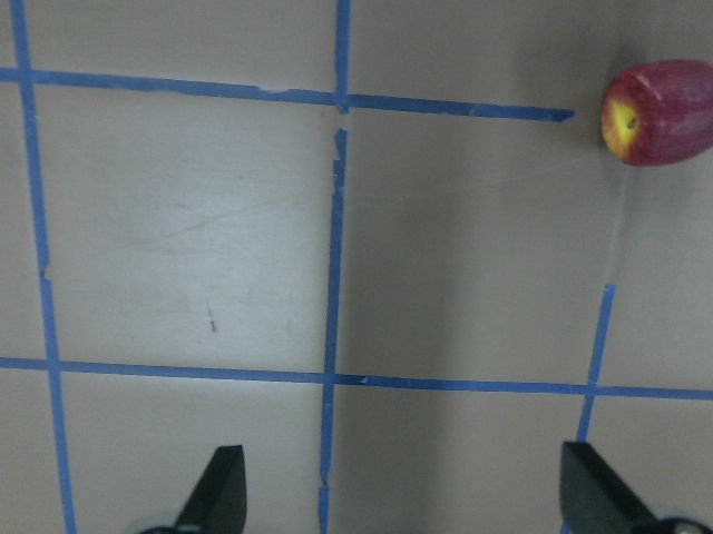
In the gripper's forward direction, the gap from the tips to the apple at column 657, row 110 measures 21.4cm.
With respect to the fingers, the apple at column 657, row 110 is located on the right.
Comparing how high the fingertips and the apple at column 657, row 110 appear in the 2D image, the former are lower.
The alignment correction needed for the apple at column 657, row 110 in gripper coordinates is 19.2cm to the right and 14.4cm up.
